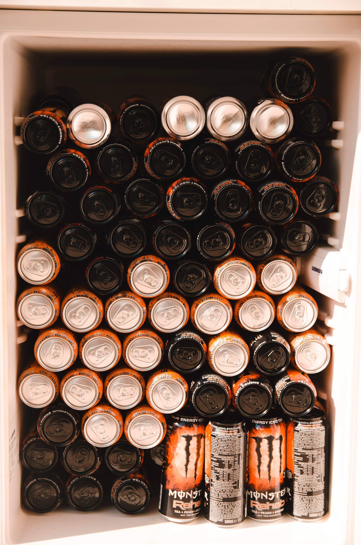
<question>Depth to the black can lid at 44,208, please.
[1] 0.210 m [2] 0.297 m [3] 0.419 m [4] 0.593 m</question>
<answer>4</answer>
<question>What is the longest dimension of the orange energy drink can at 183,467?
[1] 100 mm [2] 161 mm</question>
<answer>2</answer>
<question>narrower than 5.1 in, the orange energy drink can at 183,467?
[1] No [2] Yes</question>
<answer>2</answer>
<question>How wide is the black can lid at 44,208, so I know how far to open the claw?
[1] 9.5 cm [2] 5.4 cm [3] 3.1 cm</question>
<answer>2</answer>
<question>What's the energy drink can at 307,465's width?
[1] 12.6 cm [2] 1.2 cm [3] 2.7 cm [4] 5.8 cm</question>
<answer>4</answer>
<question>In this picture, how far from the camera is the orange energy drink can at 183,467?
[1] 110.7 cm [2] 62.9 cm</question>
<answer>2</answer>
